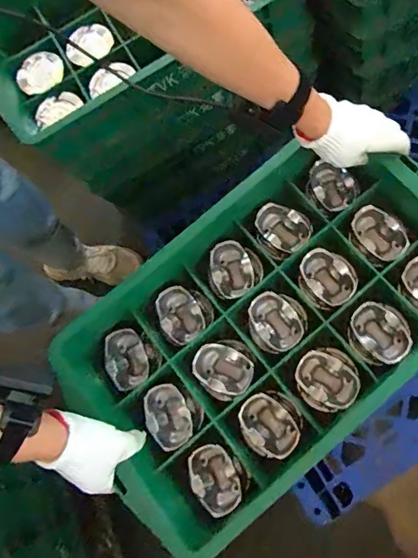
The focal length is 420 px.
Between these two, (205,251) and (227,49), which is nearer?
(227,49)

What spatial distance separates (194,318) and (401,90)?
71.3 centimetres

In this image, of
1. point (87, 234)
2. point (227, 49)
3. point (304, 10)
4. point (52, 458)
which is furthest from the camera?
point (87, 234)

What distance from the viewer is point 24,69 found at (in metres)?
0.742

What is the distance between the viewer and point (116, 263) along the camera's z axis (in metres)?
1.093

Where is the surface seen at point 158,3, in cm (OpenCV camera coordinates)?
(-3.4, -20.6, 32.0)

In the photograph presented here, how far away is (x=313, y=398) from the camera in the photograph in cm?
51.5

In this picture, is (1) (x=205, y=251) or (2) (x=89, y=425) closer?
(2) (x=89, y=425)

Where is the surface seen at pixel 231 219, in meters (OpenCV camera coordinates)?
(0.038, -0.084, 0.588)

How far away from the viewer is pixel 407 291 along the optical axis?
511mm

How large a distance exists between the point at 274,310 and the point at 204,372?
126 millimetres

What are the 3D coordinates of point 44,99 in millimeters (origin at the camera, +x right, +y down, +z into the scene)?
(-248, -286, 717)

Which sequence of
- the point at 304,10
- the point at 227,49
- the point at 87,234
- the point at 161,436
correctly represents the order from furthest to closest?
the point at 87,234 > the point at 304,10 > the point at 161,436 > the point at 227,49

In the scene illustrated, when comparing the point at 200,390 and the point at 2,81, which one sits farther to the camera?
the point at 2,81

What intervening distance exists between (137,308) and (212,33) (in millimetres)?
364

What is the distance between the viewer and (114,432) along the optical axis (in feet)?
1.672

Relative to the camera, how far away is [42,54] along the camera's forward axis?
0.743m

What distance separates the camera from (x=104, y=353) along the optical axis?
0.596 metres

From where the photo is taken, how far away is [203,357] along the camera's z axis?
1.908 feet

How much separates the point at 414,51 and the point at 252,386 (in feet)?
2.381

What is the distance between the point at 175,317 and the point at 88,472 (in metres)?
0.210

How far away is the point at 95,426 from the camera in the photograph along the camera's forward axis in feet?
1.654

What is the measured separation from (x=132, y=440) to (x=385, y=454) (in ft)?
1.700
